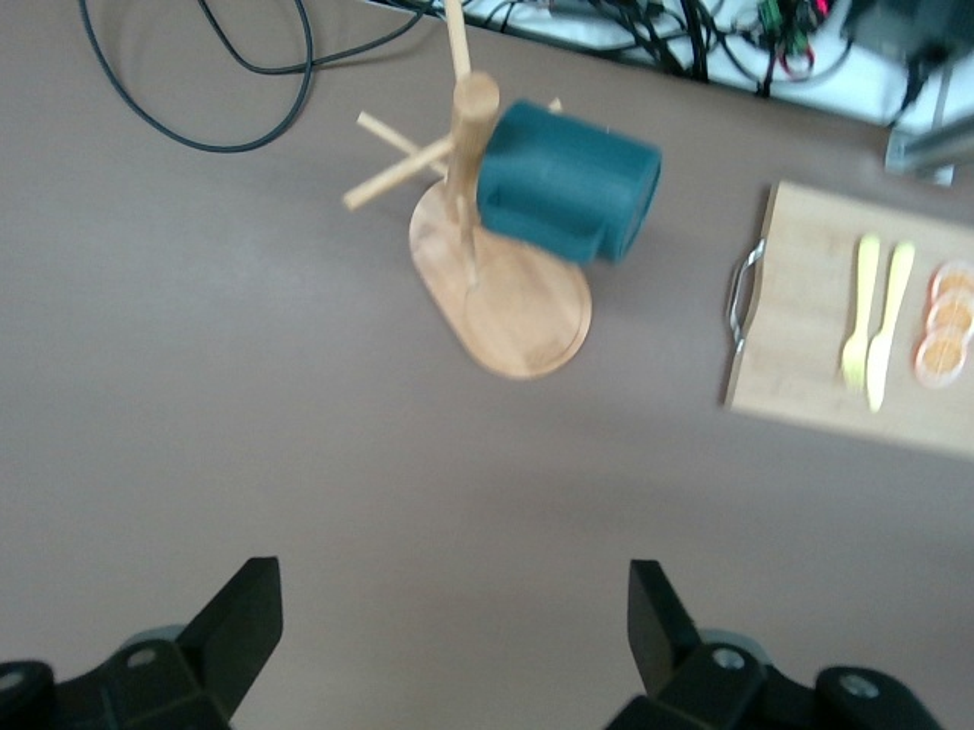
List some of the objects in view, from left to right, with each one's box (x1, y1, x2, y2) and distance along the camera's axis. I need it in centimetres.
- wooden mug tree: [344, 0, 592, 379], 59.3 cm
- teal mug: [476, 100, 660, 263], 33.5 cm
- wooden cutting board: [726, 182, 974, 459], 61.5 cm
- yellow fork: [842, 234, 880, 392], 61.8 cm
- yellow knife: [866, 242, 915, 414], 61.7 cm
- orange slice: [915, 327, 966, 388], 62.8 cm

